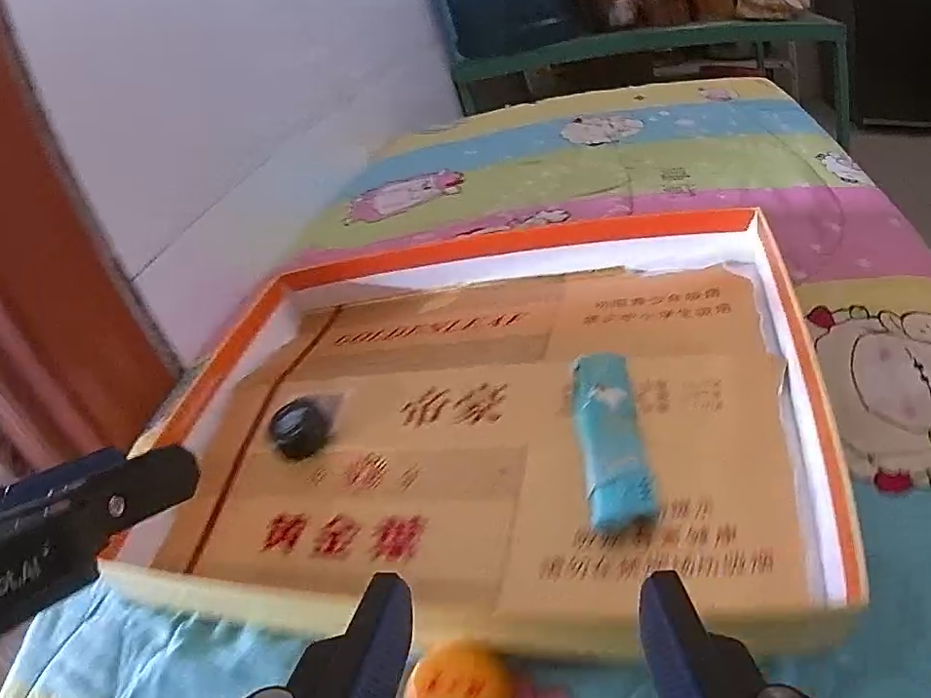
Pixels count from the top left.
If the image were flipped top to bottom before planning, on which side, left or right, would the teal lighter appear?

right

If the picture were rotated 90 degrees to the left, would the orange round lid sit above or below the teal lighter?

below

